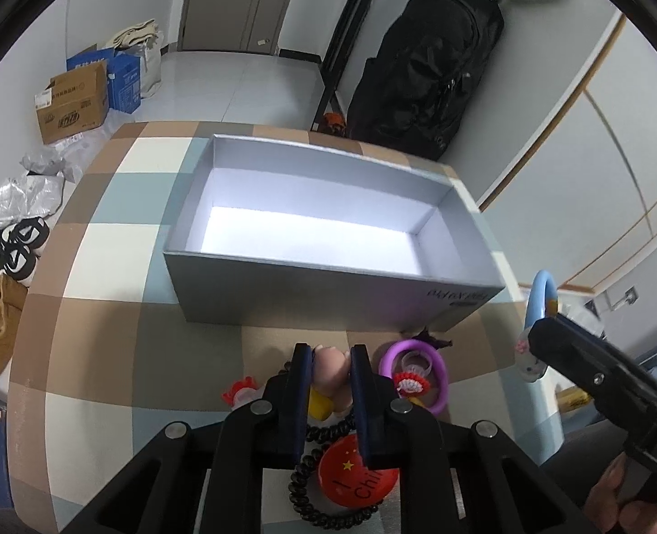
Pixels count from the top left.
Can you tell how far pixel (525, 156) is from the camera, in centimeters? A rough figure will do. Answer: 35
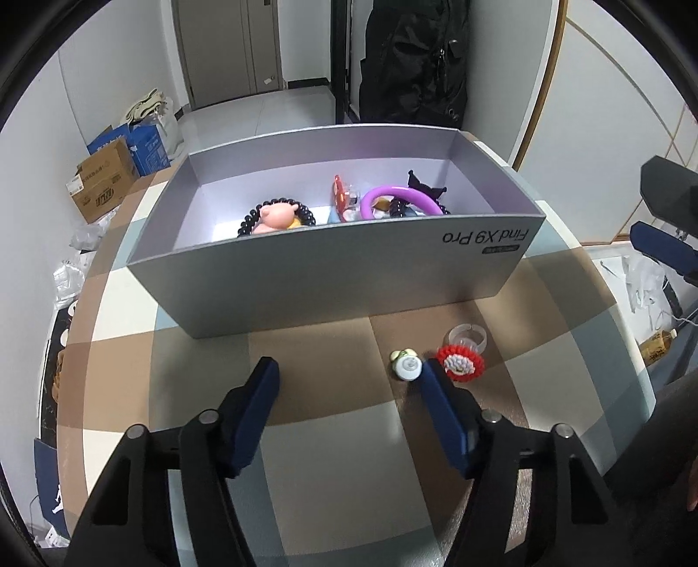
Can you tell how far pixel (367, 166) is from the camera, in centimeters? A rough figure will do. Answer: 17
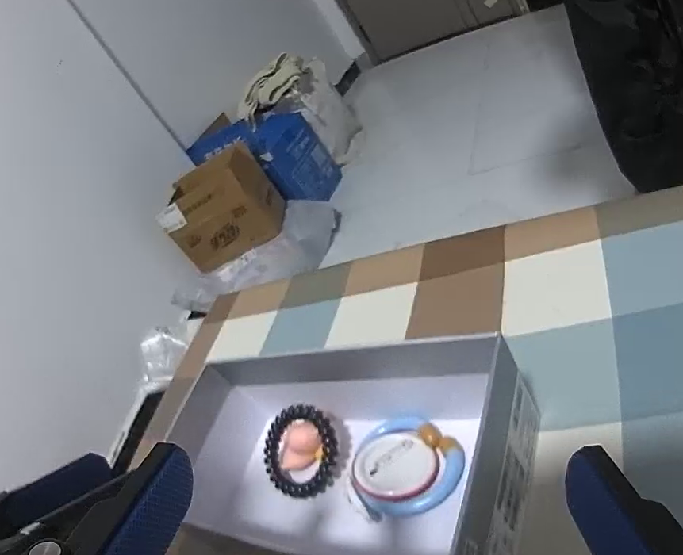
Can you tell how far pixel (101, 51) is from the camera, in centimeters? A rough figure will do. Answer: 118
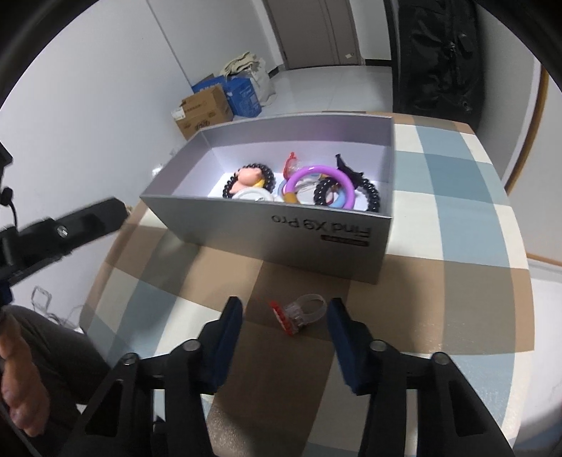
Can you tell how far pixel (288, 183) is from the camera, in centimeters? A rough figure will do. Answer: 16
